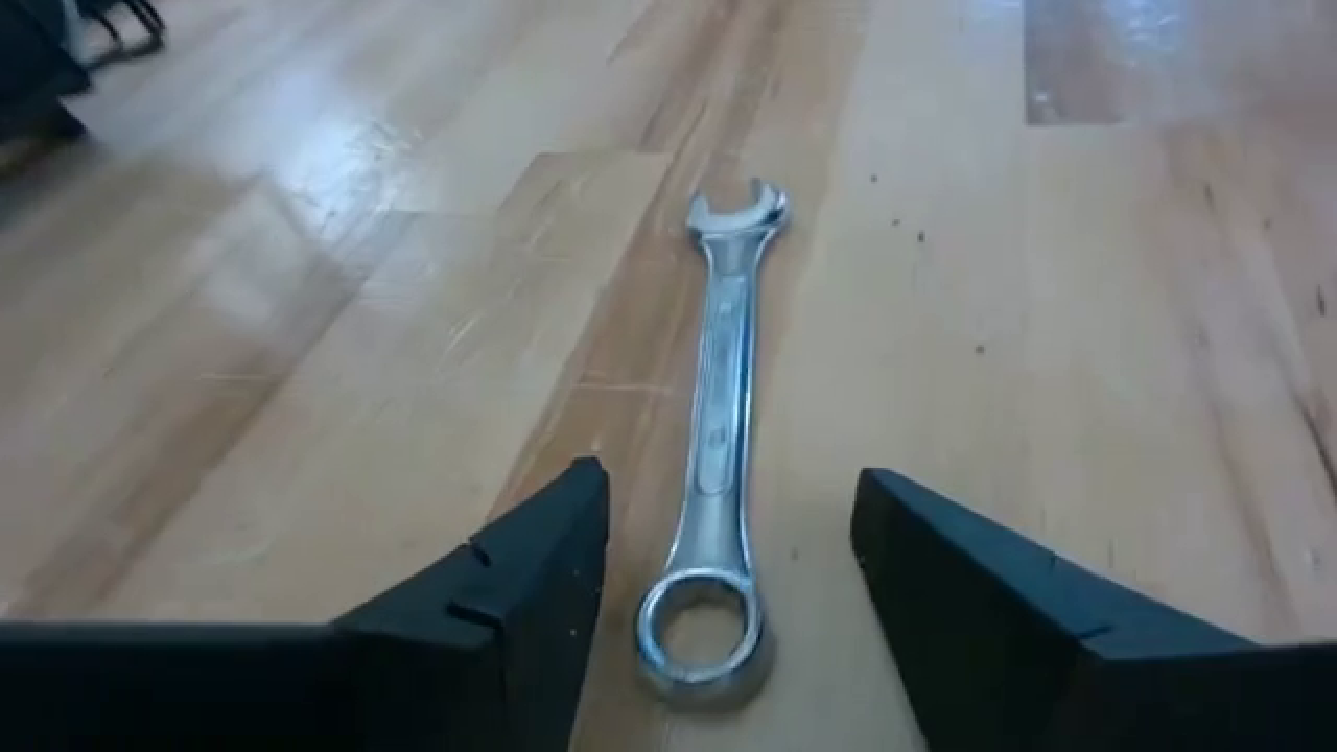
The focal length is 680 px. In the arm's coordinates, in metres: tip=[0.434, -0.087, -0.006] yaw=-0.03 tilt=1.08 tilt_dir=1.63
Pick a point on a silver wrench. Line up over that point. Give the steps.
Silver wrench: pixel (719, 397)
Going straight down, the gripper lands at: (738, 505)
Offset right in the picture ≈ -0.002 m
Offset up in the picture ≈ 0.022 m
Picture right, in the arm's axes = (cos(yaw), sin(yaw)) = (cos(-0.03), sin(-0.03)) = (1.000, -0.030)
Picture up, in the arm's axes = (-sin(yaw), cos(yaw)) = (0.030, 1.000)
Move = offset right × picture right + offset up × picture up = -0.002 × (1.000, -0.030) + 0.022 × (0.030, 1.000) = (-0.001, 0.022) m
Goal = tip + move = (0.434, -0.087) + (-0.001, 0.022) = (0.433, -0.065) m
Distance to move = √((-0.001)² + 0.022²) = 0.022 m
Lined up to begin with (within 0.02 m)? 0.022 ≥ 0.02, so no
